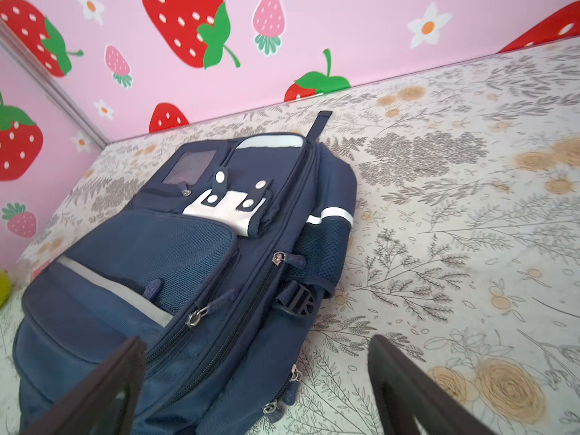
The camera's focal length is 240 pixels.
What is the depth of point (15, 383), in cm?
36.7
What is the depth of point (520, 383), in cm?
18.9
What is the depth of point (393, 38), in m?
0.454
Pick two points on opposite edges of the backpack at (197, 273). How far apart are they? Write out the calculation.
True size ≈ 34.5 cm
Edges: (40, 273), (340, 273)
Size in the image = 340 - 40 = 300 px
